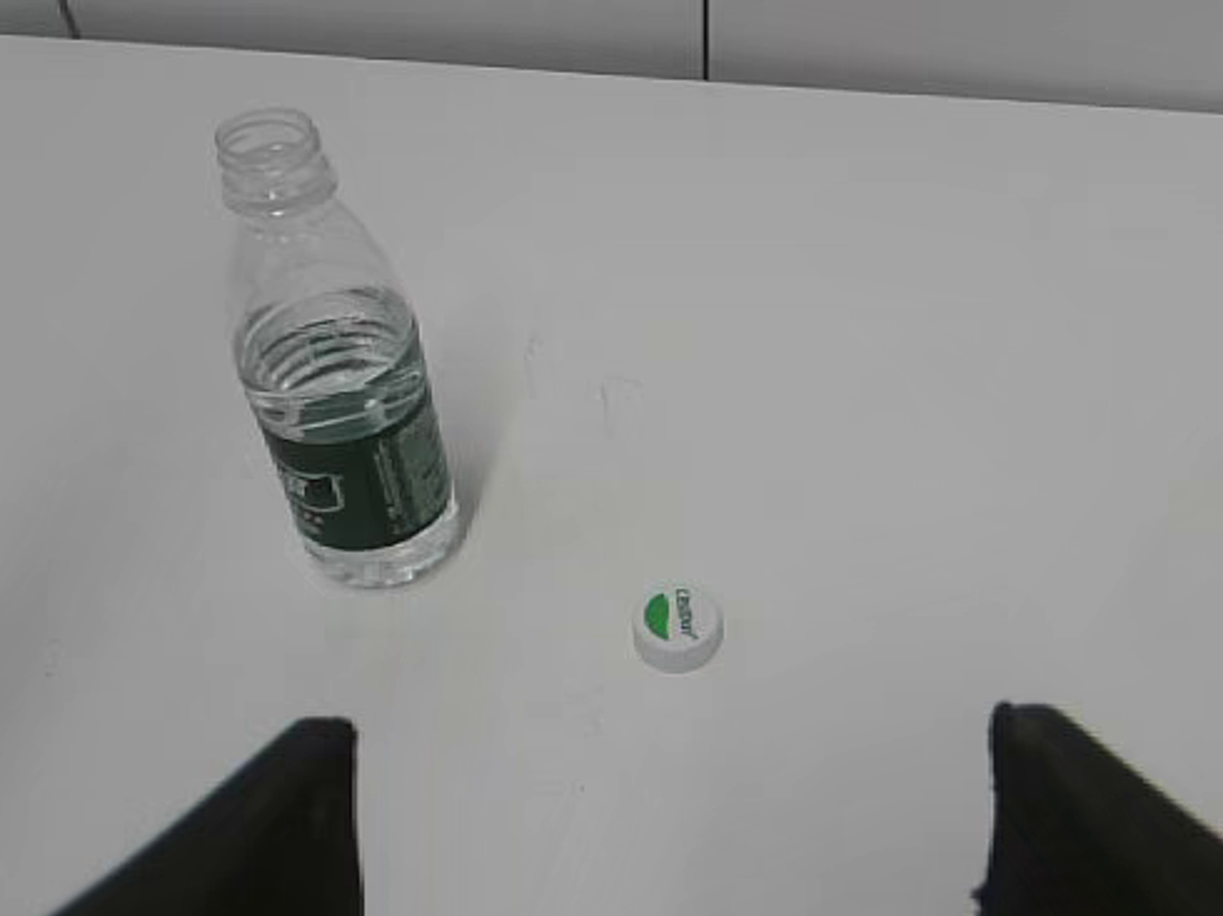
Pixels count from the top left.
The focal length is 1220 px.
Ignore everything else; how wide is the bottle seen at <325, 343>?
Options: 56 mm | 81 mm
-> 56 mm
